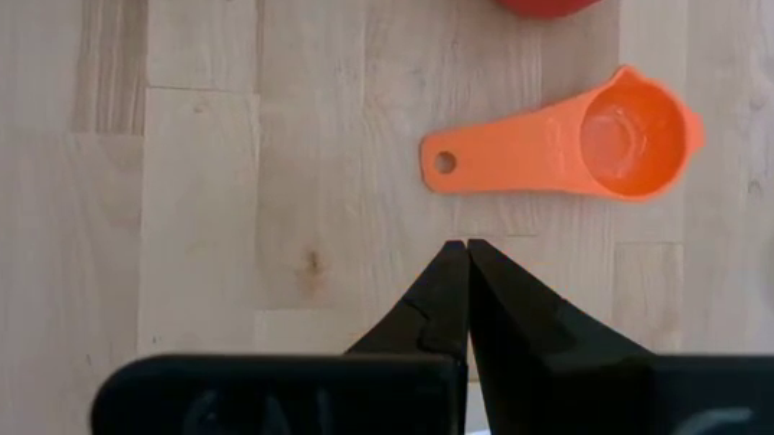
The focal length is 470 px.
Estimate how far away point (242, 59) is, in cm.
20.7
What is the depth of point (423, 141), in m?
0.23
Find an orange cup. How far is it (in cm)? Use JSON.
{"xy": [608, 144], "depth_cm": 24.5}
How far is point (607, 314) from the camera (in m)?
0.25
